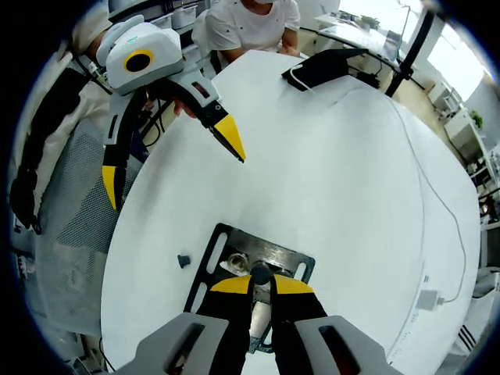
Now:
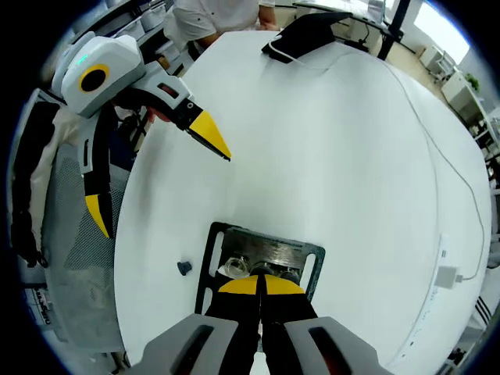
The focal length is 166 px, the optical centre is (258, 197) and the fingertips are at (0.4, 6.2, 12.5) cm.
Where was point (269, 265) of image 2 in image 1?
[266, 264]
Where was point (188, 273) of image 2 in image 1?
[186, 266]
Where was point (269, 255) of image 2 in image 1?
[268, 255]
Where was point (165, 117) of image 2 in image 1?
[191, 113]
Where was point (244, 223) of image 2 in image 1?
[246, 228]
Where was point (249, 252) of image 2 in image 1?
[249, 251]
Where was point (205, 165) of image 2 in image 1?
[217, 167]
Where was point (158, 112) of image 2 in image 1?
[185, 107]
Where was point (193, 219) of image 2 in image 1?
[197, 217]
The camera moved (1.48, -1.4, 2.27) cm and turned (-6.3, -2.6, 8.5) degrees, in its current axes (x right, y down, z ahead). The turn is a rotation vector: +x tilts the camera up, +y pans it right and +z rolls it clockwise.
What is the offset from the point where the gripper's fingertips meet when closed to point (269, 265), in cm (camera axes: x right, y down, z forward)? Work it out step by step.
Same point in image 1: (266, 264)
Lens distortion: small
With the camera's turn undone = (266, 264) rotated by (6.3, 2.6, -8.5) degrees = (281, 242)
Shift in y = 242 − 265 = -23 px
Pixels from centre = 242 − 197 = 45 px
Depth = (focal length × move down − pixels from centre × move ahead) / shift = (166 × (-1.4) − 45 × 2.27) / (-23) = (-232.4 − 102.15) / (-23) = -334.55 / (-23) = 14.5 cm
Right of the camera ≈ 1.0 cm
Down from the camera ≈ 6.3 cm
Offset = (right, down, depth) − fingertips = (1.0, 6.3, 14.5) − (0.4, 6.2, 12.5) = (0.6, 0.1, 2.0) cm
Between the fingers? no
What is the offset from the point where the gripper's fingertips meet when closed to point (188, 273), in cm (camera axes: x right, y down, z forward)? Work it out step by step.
Same point in image 1: (186, 266)
Lens distortion: significant, but it mostly cancels in the depth
With the camera's turn undone = (186, 266) rotated by (6.3, 2.6, -8.5) degrees = (206, 253)
Shift in y = 253 − 273 = -20 px
Pixels from centre = 253 − 197 = 56 px
Depth = (focal length × move down − pixels from centre × move ahead) / shift = (166 × (-1.4) − 56 × 2.27) / (-20) = (-232.4 − 127.12) / (-20) = -359.52 / (-20) = 18.0 cm
Right of the camera ≈ -8.7 cm
Down from the camera ≈ 9.6 cm
Offset = (right, down, depth) − fingertips = (-8.7, 9.6, 18.0) − (0.4, 6.2, 12.5) = (-9.1, 3.4, 5.5) cm
Between the fingers? no
